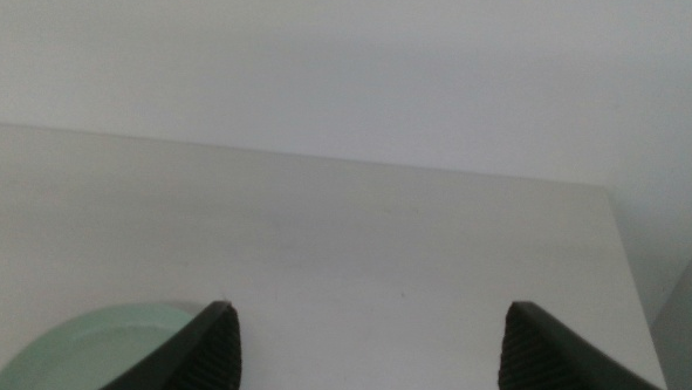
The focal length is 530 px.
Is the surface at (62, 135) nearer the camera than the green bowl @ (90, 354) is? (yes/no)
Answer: no
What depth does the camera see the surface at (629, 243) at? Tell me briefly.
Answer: Roughly 0.708 m.
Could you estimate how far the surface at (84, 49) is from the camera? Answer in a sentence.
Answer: I'd say 0.663 m.
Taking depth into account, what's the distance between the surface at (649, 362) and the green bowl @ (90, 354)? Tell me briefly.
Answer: Roughly 0.481 m in a straight line.
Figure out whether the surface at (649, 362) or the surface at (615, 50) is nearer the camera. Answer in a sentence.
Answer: Pretty sure it's the surface at (649, 362).
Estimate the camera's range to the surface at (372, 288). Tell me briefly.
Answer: Looks like 0.512 m.
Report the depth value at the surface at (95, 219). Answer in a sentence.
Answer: It's 0.578 m away.
